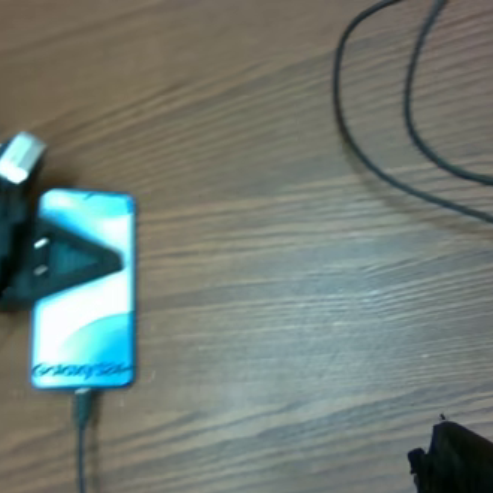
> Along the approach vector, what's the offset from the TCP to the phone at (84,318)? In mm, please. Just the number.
251
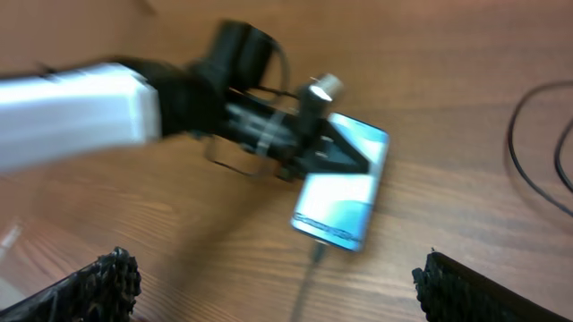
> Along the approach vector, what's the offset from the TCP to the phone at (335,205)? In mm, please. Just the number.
202
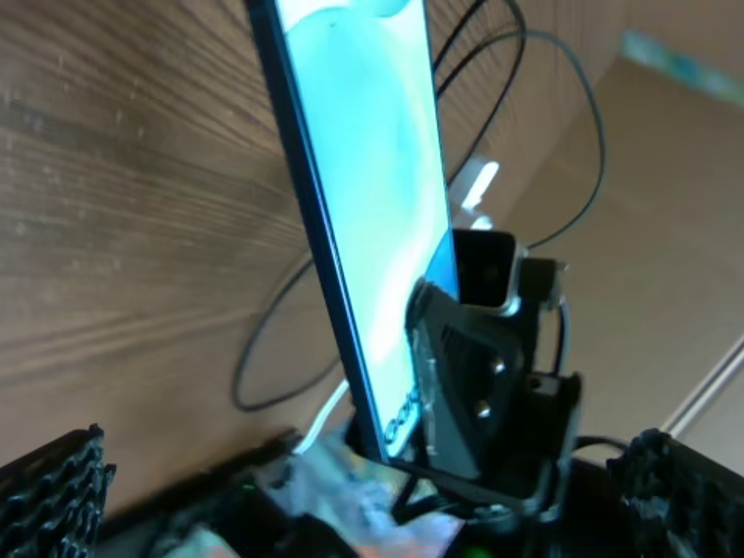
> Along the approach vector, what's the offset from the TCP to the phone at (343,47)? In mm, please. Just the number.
63
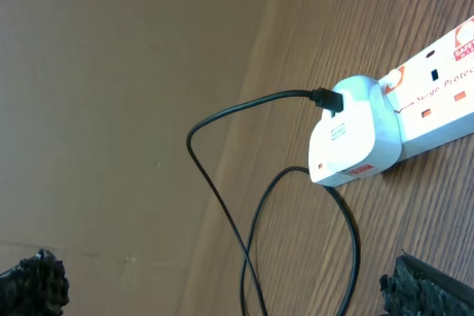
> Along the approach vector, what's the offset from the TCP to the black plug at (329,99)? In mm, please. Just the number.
159
